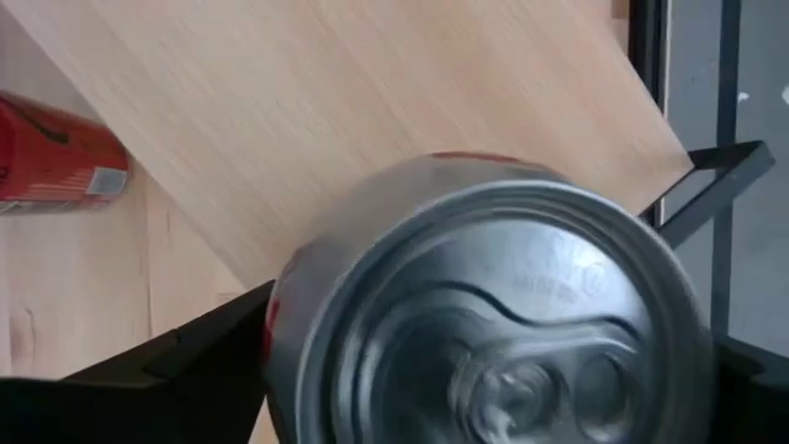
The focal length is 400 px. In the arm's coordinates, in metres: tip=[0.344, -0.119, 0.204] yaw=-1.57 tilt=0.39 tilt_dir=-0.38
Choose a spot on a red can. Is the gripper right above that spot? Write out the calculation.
Red can: at (494, 322)
Going straight down, the gripper lands at: (432, 292)
Error right in the image: about -0.001 m
Error up in the image: about 0.003 m
Image right, in the arm's axes = (cos(yaw), sin(yaw)) = (cos(-1.57), sin(-1.57)) = (0.001, -1.000)
Image up, in the arm's axes = (-sin(yaw), cos(yaw)) = (1.000, 0.001)
Move = error right * image right + error up * image up = -0.001 * (0.001, -1.000) + 0.003 * (1.000, 0.001) = (0.003, 0.001) m
Goal = tip + move = (0.344, -0.119) + (0.003, 0.001) = (0.347, -0.118) m
Length of the move = sqrt(0.003^2 + 0.001^2) = 0.003 m
Lined up (within 0.02 m)? 0.003 < 0.02, so yes
